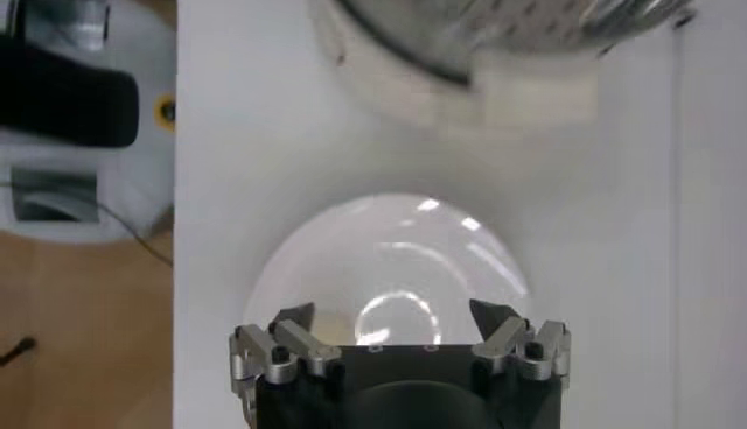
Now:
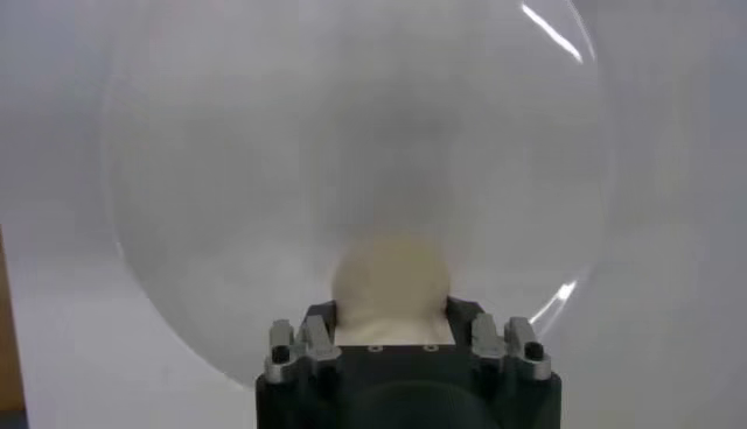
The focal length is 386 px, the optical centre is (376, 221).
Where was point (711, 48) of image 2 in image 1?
[602, 264]
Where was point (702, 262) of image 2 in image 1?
[604, 401]
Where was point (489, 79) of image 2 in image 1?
[459, 289]
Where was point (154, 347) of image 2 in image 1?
out of view
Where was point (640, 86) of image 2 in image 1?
[557, 288]
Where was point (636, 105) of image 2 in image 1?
[555, 299]
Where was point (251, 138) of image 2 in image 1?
[318, 325]
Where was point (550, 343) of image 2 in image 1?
out of view
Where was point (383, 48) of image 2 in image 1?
[397, 273]
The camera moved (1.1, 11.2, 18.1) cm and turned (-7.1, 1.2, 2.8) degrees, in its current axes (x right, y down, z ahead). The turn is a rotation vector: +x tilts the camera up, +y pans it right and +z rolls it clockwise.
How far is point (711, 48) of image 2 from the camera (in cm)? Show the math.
Same point in image 1: (602, 264)
Lens distortion: small
With the camera's turn undone = (602, 264) rotated by (7.1, -1.2, -2.8) degrees = (591, 205)
Parallax in y = 205 − 48 = 157 px
Pixels from centre = 205 − 221 = -16 px
Depth = (focal length × move down − pixels from centre × move ahead) / parallax = (386 × 11.2 − (-16) × 18.1) / 157 = (4323.2 − (-289.6)) / 157 = 4612.8 / 157 = 29.4 cm
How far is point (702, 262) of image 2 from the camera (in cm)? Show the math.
Same point in image 1: (604, 401)
Lens distortion: small
With the camera's turn undone = (604, 401) rotated by (7.1, -1.2, -2.8) degrees = (590, 334)
Parallax in x = 590 − 702 = -112 px
Pixels from centre = 590 − 376 = 214 px
Depth = (focal length × move right − pixels from centre × move ahead) / parallax = (386 × 1.1 − 214 × 18.1) / (-112) = (424.6 − 3873.4) / (-112) = -3448.8 / (-112) = 30.8 cm
